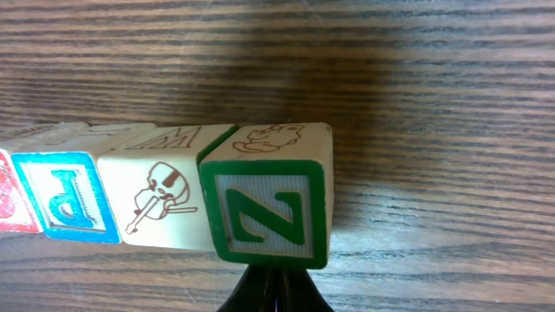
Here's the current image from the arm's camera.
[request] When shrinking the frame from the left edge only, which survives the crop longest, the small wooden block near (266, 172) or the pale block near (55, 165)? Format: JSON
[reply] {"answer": "the small wooden block"}
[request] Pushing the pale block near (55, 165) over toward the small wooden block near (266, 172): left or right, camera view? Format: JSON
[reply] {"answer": "right"}
